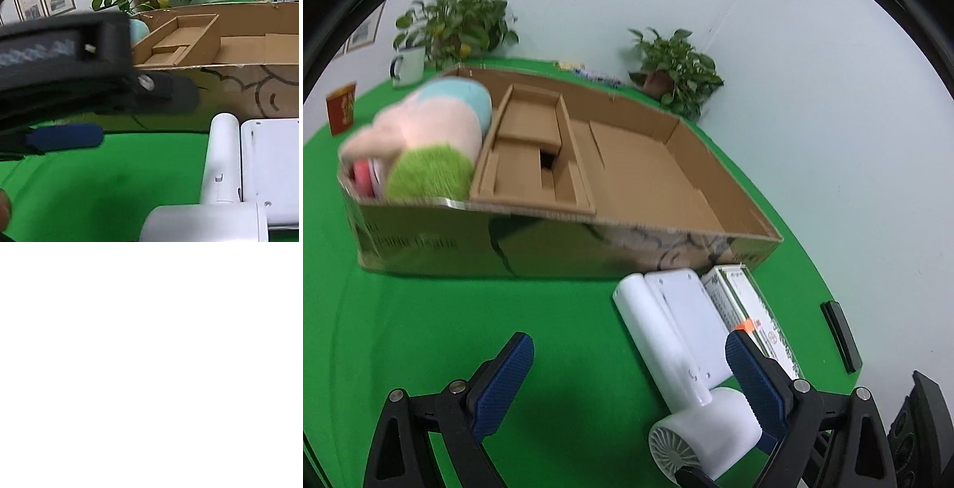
1. What's the length of the vector from the cardboard box @ x=288, y=85 to point x=102, y=5?
118.4 centimetres
2. Point x=212, y=33 is how far from the camera?
43.2 centimetres
3. Of the cardboard box @ x=288, y=85 and point x=231, y=197, which has the smaller depth?
point x=231, y=197
4. Determine whether point x=183, y=87 or point x=238, y=168 is closer to the camera.
point x=183, y=87
5. Out of point x=280, y=21 and point x=102, y=5, which is closer in?
point x=280, y=21
6. Report the depth value at point x=142, y=177.
23.4 centimetres
